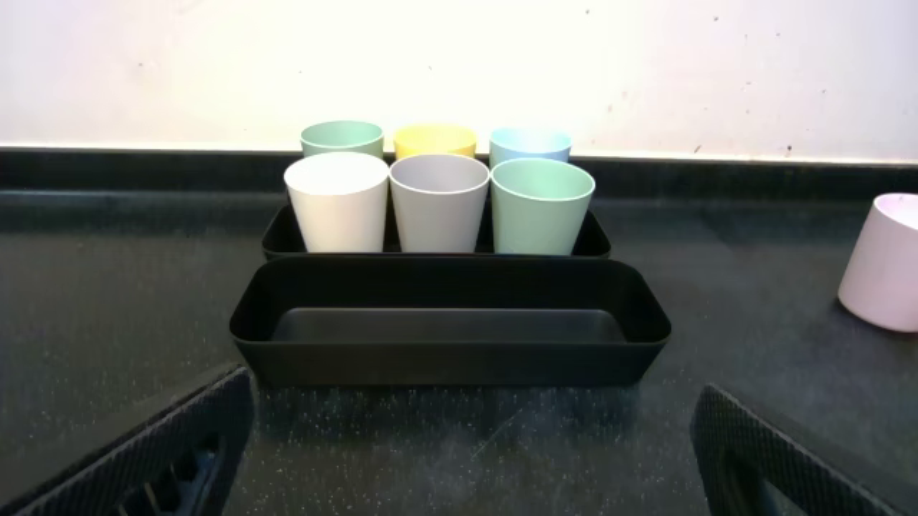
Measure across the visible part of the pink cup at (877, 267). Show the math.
Actual size ≈ 9.5 cm
Edges: (877, 197), (877, 326)
Apparent size = 326 − 197 = 129 px
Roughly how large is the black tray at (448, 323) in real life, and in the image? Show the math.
Actual size ≈ 26.6 cm
Edges: (230, 321), (666, 319)
Apparent size = √((666 − 230)² + (321 − 319)²) = 436 px
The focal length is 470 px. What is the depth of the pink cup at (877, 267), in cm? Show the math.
Distance from the camera = focal length × actual size / apparent size = 470 × 9.5 / 129 = 34.6 cm
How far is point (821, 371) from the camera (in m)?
0.31
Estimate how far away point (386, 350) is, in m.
0.27
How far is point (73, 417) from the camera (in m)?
0.27
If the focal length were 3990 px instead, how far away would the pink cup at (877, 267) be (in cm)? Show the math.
Distance from the camera = focal length × actual size / apparent size = 3990 × 9.5 / 129 = 293.8 cm
